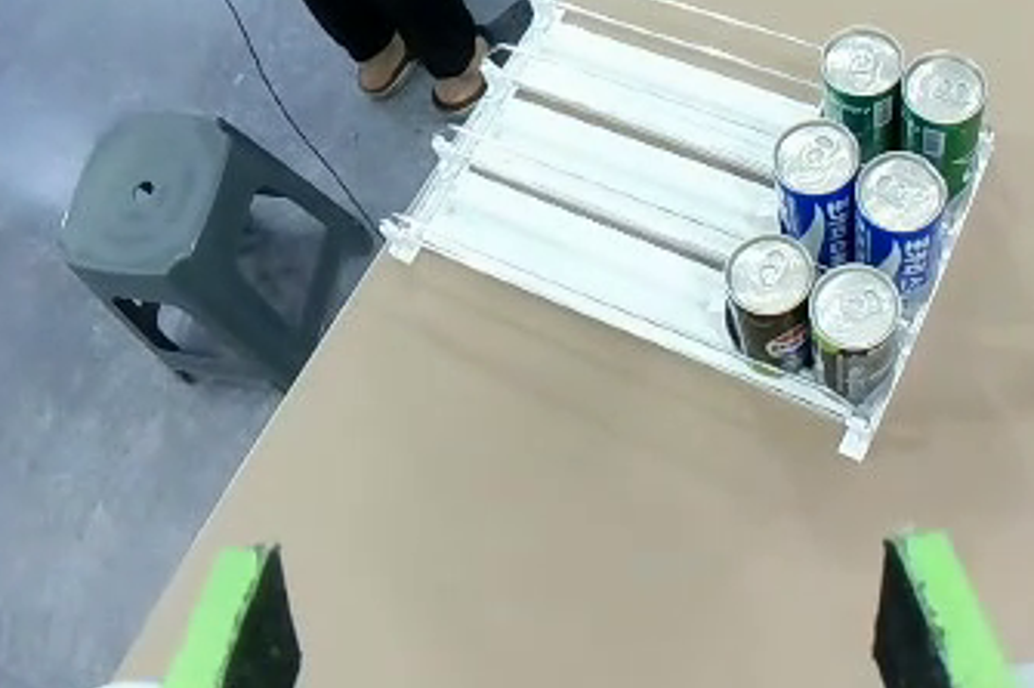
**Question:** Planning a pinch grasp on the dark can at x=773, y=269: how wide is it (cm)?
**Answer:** 4.4 cm

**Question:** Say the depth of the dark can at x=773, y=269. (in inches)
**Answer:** 24.9 in

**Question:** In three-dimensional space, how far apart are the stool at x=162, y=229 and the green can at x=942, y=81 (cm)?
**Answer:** 116.9 cm

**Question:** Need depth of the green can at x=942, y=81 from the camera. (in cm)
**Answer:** 64.1 cm

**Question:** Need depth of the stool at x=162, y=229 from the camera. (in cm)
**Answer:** 147.9 cm

